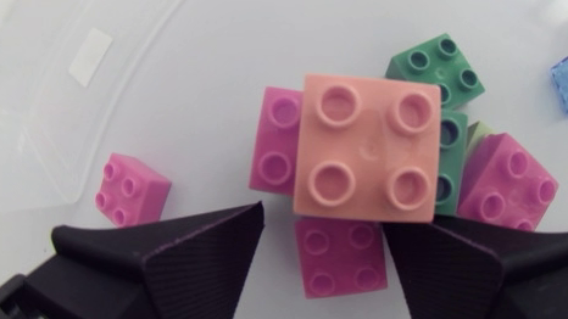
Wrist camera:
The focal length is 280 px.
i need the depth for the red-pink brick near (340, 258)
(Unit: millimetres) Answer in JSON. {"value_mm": 92}
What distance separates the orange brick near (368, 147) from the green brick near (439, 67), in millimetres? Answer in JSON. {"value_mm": 67}
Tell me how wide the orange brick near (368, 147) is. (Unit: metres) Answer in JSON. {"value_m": 0.031}
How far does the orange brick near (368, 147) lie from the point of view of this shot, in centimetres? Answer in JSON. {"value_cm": 5.8}
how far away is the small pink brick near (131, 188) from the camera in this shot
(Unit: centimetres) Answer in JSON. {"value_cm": 10.4}
